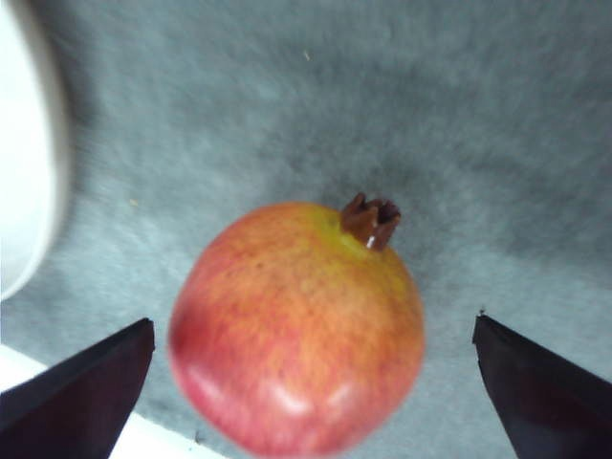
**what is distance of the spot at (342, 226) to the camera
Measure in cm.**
approx. 12.5 cm

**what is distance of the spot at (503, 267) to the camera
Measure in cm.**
approx. 15.4 cm

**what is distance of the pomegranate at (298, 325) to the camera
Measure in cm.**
approx. 10.6 cm

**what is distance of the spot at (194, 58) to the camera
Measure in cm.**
approx. 16.7 cm

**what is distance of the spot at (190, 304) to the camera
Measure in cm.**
approx. 11.7 cm

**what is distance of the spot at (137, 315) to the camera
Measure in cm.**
approx. 22.4 cm

